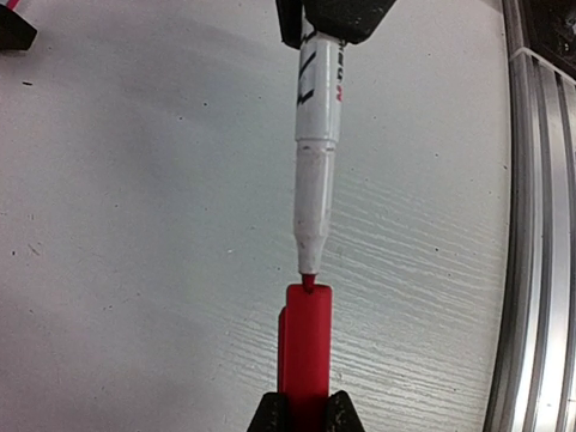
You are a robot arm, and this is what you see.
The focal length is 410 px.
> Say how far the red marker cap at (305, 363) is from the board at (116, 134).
16.2 cm
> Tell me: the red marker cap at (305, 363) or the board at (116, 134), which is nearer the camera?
the red marker cap
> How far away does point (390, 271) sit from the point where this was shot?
20.9 cm
